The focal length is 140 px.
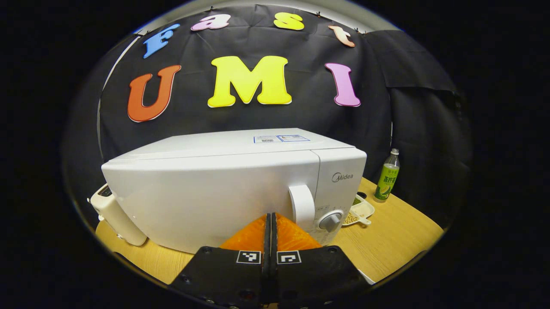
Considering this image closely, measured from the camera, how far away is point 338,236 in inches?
9.47

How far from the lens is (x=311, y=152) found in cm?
13.4

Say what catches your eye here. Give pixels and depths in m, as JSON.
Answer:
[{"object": "microwave", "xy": [223, 189], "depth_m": 0.120}, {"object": "door handle", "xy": [302, 205], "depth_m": 0.115}, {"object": "dial", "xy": [330, 220], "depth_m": 0.147}]

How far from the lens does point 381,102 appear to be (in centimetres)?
54.8

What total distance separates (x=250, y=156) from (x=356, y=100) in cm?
72.4

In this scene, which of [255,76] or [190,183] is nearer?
[190,183]

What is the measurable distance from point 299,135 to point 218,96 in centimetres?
40.0

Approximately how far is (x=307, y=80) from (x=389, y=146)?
2.133ft

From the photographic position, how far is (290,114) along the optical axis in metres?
0.538

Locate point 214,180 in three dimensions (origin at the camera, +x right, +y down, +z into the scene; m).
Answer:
(-0.054, 0.025, 0.116)

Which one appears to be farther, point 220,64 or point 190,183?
point 220,64

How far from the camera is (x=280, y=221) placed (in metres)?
0.118

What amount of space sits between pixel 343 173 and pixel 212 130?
479mm

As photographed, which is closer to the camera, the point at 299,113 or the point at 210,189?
the point at 210,189

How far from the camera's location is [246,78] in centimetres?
45.8

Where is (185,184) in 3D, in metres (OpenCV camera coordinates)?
(-0.086, 0.031, 0.113)

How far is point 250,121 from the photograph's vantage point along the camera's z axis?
50.9 centimetres

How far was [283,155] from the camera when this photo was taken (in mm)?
127
